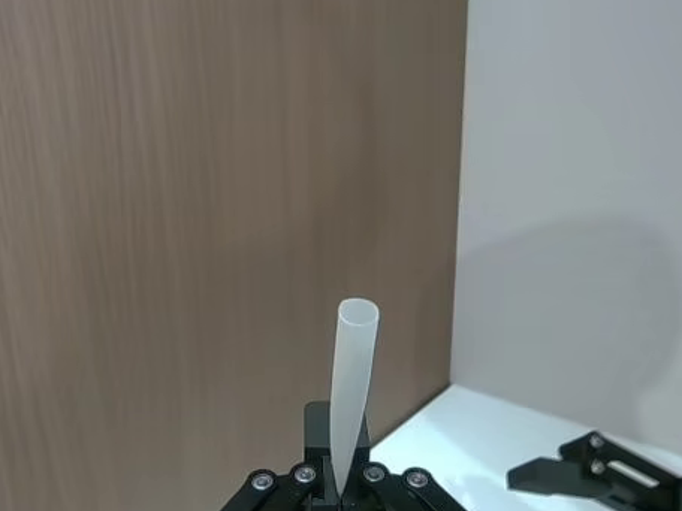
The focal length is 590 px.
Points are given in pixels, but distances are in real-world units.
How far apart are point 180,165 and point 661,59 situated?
0.47m

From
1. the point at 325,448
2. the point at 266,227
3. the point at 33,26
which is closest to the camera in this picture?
the point at 325,448

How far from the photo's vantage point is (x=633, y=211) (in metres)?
0.64

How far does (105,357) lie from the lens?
37.8cm

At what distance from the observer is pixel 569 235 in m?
0.69

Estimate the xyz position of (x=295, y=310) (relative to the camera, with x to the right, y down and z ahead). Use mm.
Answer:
(-42, 50, 530)

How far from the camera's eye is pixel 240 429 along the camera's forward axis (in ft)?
1.64

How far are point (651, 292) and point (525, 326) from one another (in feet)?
0.49

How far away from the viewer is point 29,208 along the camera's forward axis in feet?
1.06

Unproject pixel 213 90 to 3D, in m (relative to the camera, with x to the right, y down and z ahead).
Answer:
(-0.090, -0.115, 0.415)

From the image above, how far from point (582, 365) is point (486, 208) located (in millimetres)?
226

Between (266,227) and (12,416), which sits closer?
(12,416)

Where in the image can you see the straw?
(355, 378)

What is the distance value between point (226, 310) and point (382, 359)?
0.873 feet

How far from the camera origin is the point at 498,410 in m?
0.80

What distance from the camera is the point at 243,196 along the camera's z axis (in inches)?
17.88

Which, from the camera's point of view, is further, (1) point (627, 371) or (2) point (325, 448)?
(1) point (627, 371)

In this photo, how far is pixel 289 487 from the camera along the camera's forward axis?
14.7 centimetres
